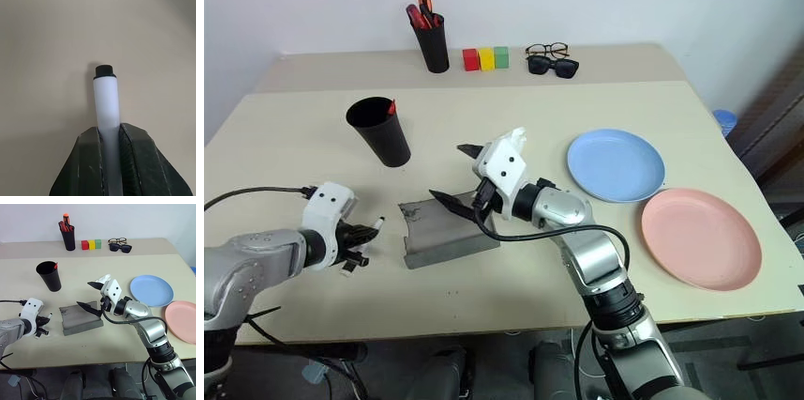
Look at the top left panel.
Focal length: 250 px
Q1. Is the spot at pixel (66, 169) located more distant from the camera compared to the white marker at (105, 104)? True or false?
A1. false

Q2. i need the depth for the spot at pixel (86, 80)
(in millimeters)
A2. roughly 109 mm

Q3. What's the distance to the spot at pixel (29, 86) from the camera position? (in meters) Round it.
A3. roughly 0.11 m

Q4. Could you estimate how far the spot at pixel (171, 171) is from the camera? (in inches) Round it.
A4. roughly 3 in

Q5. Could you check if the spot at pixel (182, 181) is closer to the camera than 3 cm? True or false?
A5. false

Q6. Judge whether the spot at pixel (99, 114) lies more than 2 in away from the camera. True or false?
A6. true

